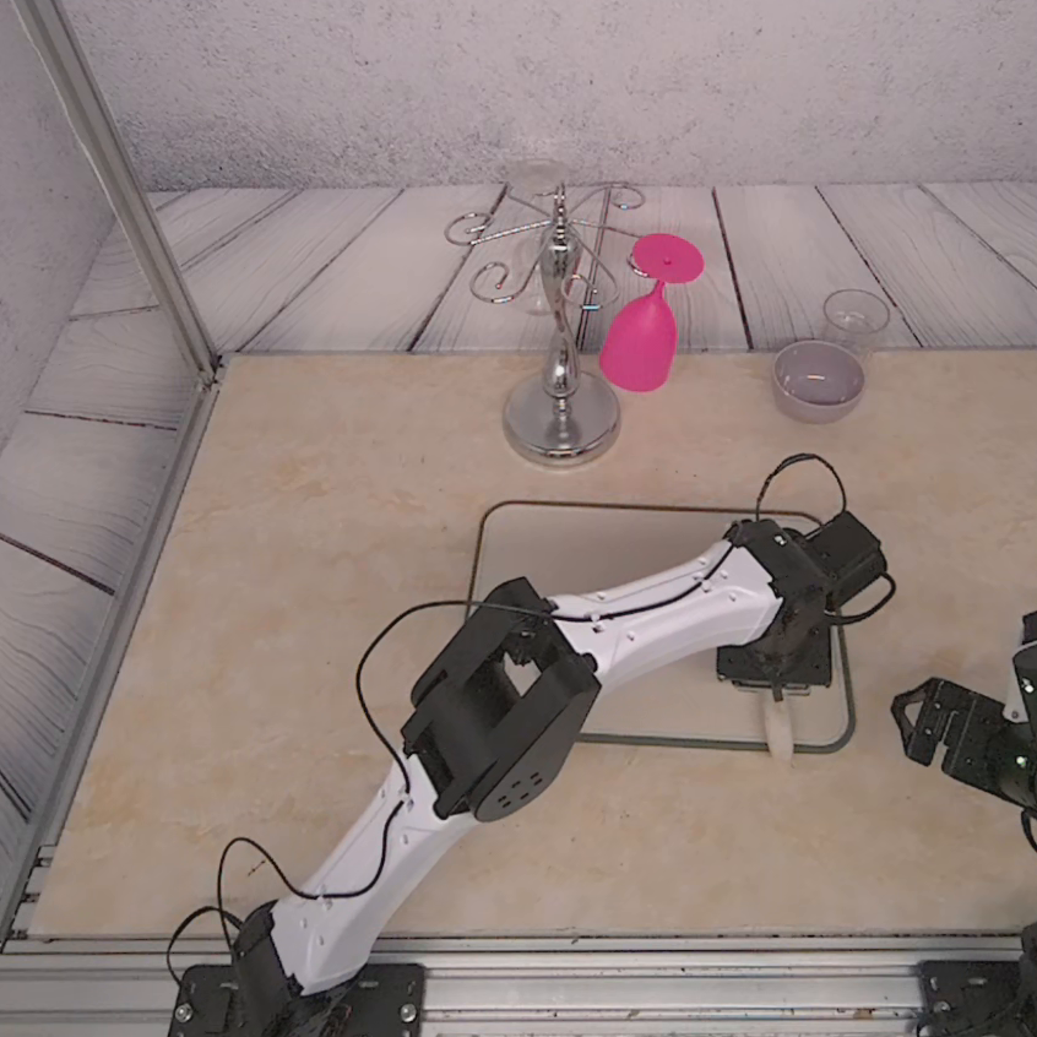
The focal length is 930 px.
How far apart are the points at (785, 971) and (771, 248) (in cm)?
77.4
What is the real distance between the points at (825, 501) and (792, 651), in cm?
33.9
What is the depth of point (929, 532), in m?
1.059
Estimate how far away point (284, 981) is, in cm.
63.0
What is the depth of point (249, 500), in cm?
109.5
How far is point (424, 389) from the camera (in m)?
1.216
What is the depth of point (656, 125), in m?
1.024
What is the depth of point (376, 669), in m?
0.573
